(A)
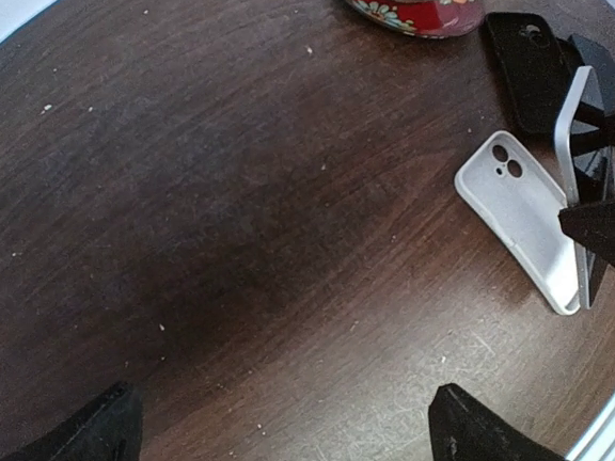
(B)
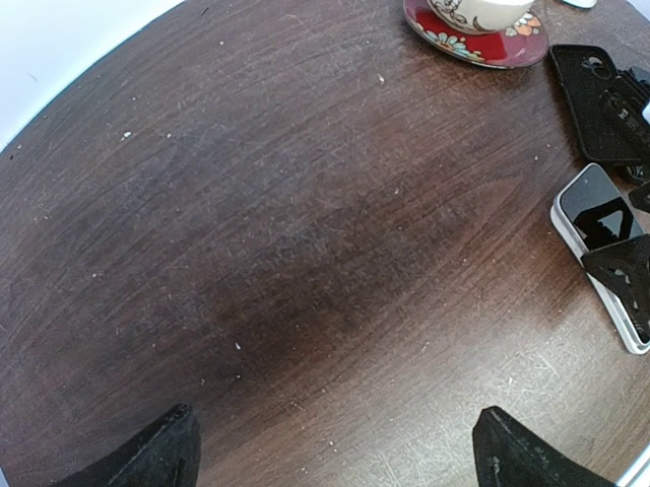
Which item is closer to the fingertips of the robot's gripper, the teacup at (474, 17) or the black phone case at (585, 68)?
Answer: the teacup
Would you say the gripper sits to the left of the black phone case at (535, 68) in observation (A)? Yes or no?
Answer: yes
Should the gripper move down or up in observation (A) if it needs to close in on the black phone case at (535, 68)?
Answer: up
